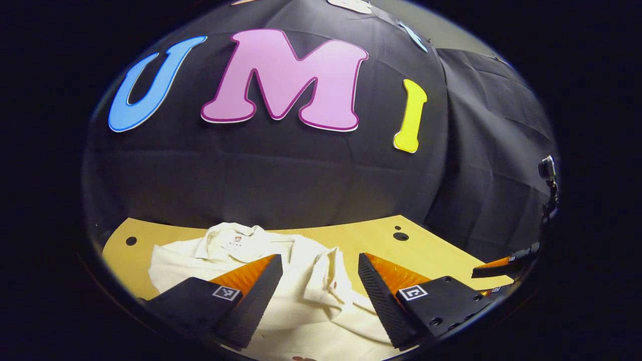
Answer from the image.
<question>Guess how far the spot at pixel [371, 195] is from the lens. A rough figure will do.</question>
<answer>Depth: 50 centimetres.</answer>
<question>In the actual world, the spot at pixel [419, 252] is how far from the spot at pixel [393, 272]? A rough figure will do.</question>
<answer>Roughly 38 centimetres.</answer>
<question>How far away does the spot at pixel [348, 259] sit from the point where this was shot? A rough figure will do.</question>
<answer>Maybe 36 centimetres.</answer>
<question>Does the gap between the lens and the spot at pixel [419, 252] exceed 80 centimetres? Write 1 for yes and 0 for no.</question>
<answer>0</answer>
